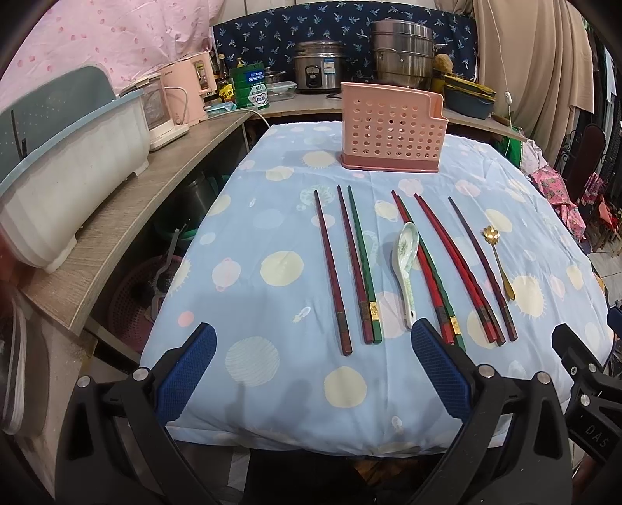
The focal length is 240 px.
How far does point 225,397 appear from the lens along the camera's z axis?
16.2 cm

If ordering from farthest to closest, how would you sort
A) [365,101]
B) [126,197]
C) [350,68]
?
[350,68] → [126,197] → [365,101]

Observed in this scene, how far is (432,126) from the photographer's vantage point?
321 mm

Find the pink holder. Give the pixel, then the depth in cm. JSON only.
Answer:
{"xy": [392, 126], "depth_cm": 32.8}

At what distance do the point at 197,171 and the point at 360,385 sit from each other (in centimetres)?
68.5

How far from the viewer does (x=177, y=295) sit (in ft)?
0.776

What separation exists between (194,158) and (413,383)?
1.596 feet

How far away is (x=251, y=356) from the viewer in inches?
7.40

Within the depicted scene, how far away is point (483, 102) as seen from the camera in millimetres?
603

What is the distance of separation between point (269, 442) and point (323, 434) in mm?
49

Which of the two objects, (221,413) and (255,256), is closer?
(221,413)

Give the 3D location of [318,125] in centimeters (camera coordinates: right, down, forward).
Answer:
(1.9, -34.0, 57.7)

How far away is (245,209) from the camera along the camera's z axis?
0.331 meters

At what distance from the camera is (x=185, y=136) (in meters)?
0.543

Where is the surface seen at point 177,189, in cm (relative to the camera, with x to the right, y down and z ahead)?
(-37.4, -17.6, 57.9)

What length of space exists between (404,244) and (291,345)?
15.9 centimetres

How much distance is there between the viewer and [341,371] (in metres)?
0.175

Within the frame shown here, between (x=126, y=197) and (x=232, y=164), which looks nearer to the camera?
(x=126, y=197)
